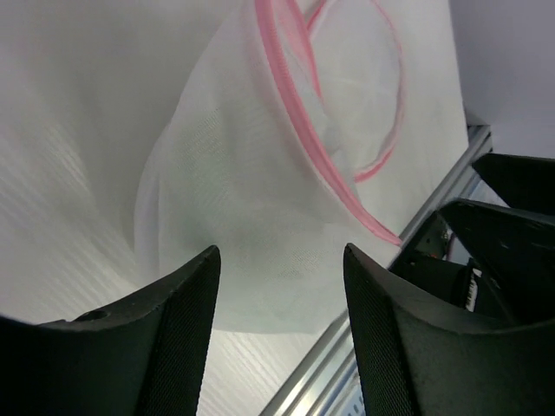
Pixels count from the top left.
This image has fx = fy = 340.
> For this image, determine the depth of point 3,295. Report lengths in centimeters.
around 16.1 cm
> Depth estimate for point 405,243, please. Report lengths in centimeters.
around 40.9 cm
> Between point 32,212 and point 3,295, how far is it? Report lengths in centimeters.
around 4.1 cm
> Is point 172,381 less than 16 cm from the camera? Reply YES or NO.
YES
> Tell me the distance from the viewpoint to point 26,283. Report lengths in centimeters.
around 16.6 cm
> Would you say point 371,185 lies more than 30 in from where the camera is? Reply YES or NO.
NO
